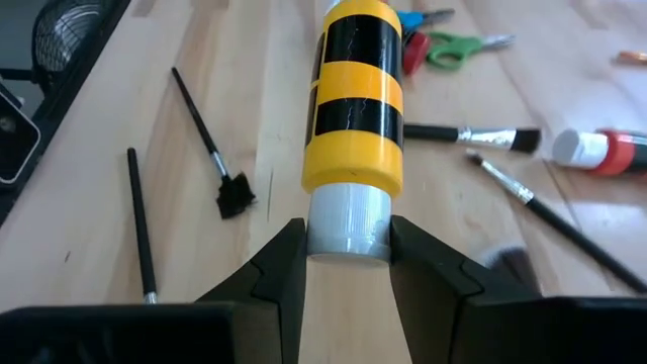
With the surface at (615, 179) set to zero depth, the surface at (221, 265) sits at -6.5 centimeters.
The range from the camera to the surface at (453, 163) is 24.6 centimeters.
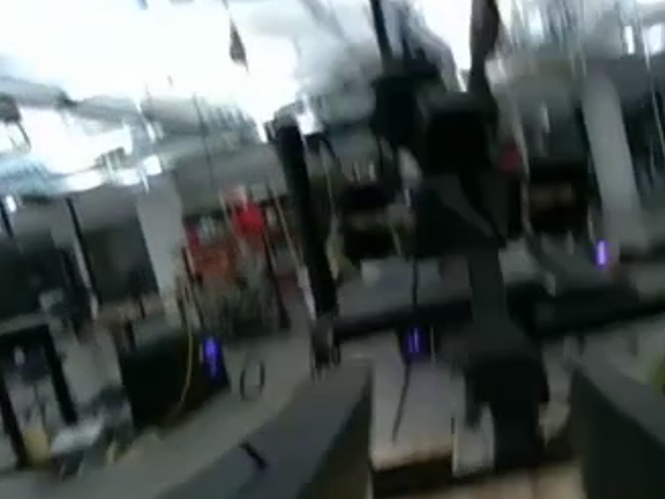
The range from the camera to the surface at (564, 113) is 456.3 centimeters.
